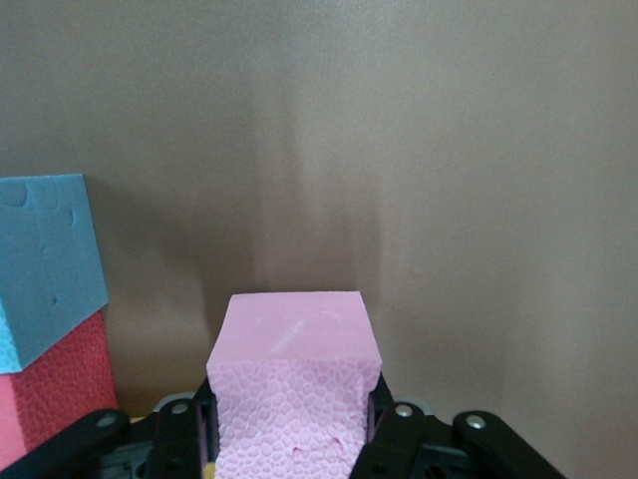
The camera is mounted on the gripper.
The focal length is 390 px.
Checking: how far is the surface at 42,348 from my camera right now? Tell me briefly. Close to 130 millimeters.
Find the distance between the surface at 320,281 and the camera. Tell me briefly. It's about 183 millimeters away.
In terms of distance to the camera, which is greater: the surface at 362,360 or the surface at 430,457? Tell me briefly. The farther one is the surface at 362,360.
